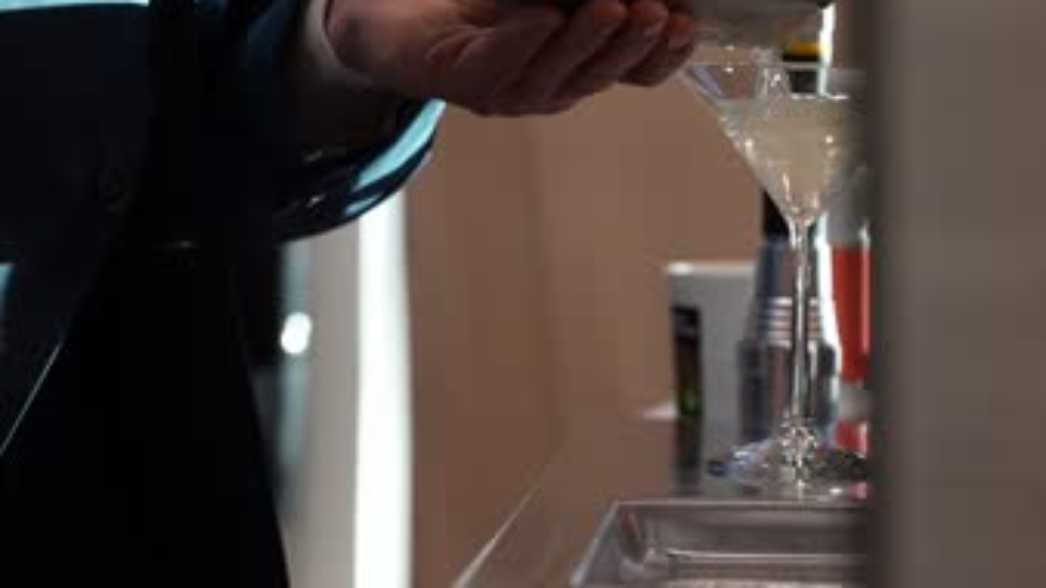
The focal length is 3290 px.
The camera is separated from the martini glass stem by 1.40 metres.
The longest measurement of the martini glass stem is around 0.09 metres.
